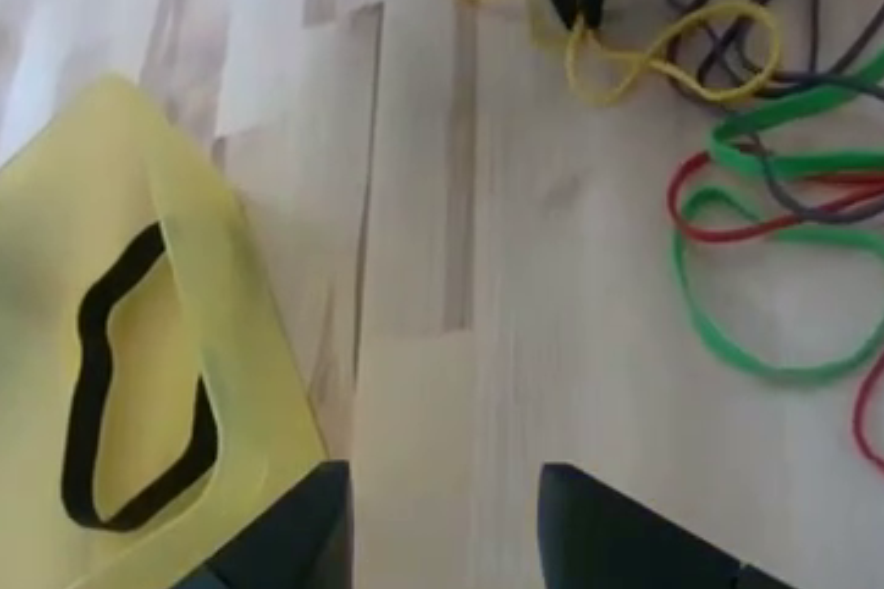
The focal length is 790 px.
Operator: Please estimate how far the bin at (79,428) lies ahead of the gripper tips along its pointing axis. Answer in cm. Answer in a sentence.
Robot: The remaining forward travel before the fingers are even with the bin at (79,428) is 20.0 cm.
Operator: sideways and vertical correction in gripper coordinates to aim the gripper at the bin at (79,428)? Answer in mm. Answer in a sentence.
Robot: To line the gripper up with the bin at (79,428) in its own frame, it should move 133 mm left and 83 mm down.
